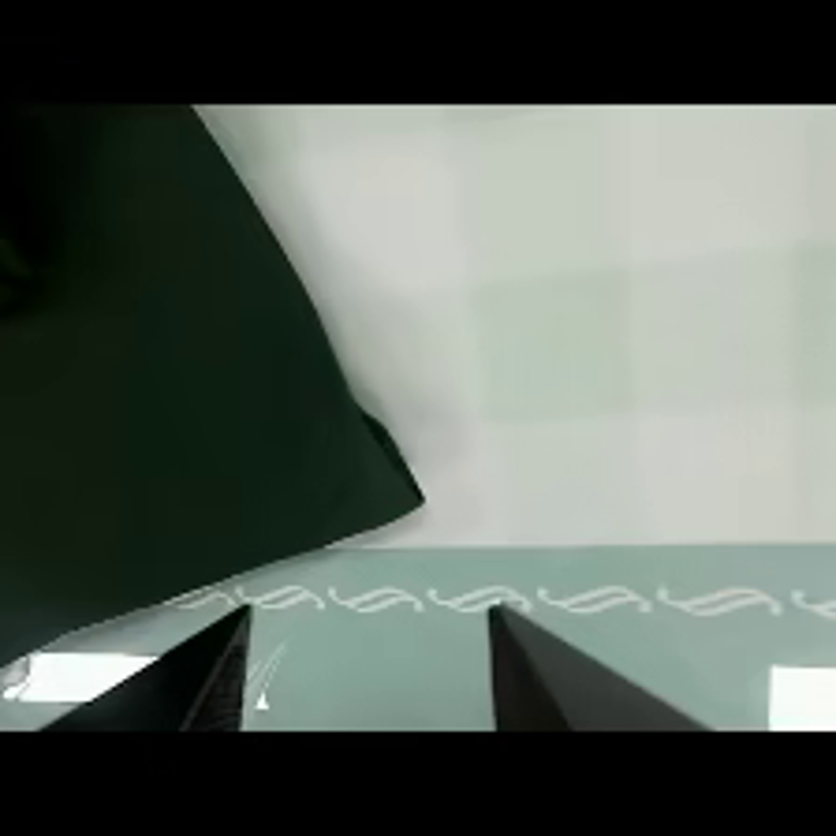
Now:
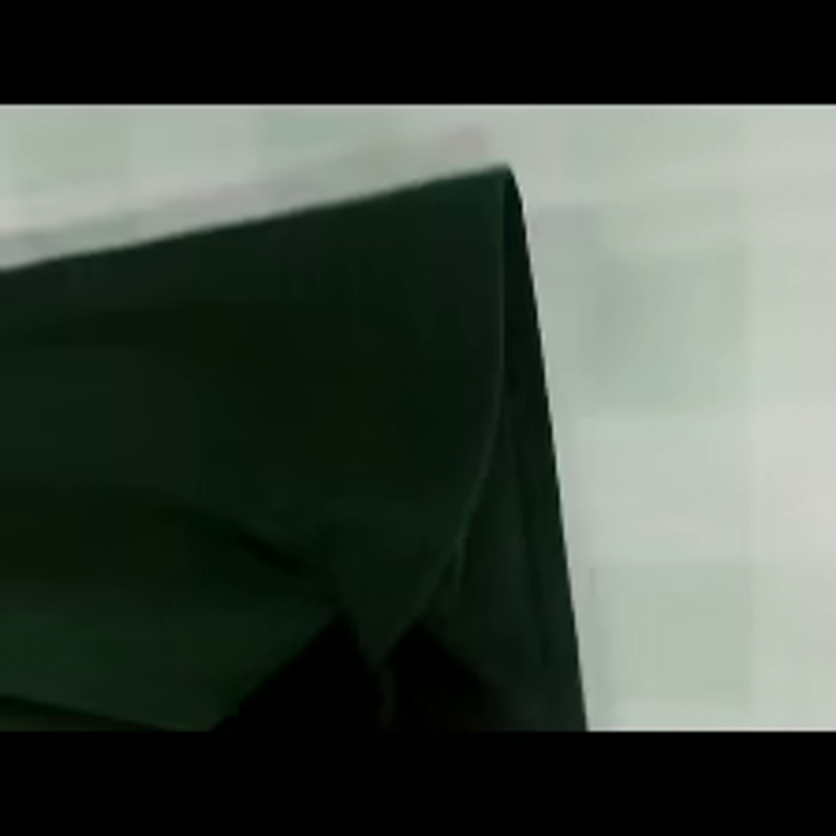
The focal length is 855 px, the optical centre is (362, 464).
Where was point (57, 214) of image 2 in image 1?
out of view
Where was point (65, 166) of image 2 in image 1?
out of view
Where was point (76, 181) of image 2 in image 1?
out of view
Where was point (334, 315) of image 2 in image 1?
out of view
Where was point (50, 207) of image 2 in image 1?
out of view
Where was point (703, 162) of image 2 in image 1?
out of view
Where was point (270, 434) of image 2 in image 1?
out of view
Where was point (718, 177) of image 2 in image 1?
out of view
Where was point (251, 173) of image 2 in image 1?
out of view
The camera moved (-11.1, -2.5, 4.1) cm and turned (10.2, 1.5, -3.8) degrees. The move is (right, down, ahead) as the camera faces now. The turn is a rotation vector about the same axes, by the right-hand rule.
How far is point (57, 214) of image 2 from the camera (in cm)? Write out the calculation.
In image 1: out of view, so can't triangulate
Estimated depth ≈ 26.1 cm
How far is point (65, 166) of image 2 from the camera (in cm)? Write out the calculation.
In image 1: out of view, so can't triangulate
Estimated depth ≈ 25.8 cm
